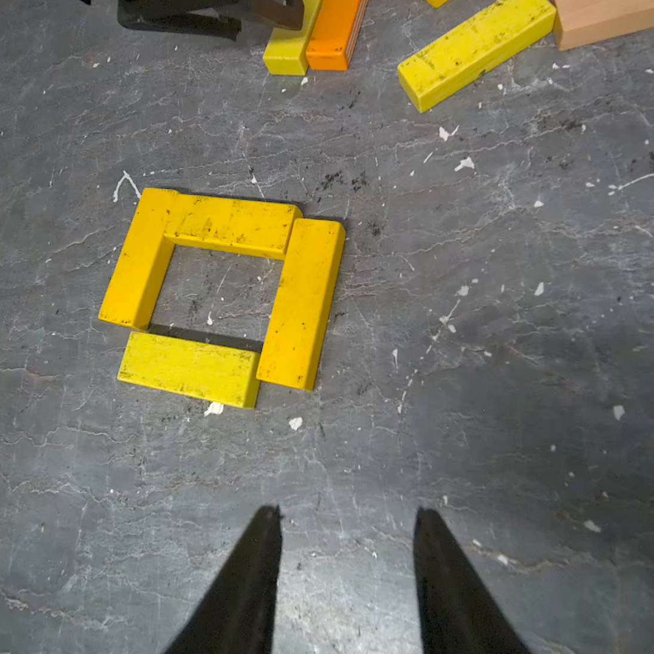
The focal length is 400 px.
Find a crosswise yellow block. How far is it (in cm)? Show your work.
Location: (302, 304)
Edge pixels: (284, 385), (320, 220)
Span in pixels = sqrt((320 - 284)**2 + (385 - 220)**2) = 169 px
Real span ~ 8.8 cm
Distance from the camera = focal length * real span / span in pixels = 400 * 8.8 / 169 = 20.8 cm
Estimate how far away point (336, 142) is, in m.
0.26
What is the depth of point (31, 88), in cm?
37.2
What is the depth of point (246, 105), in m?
0.29
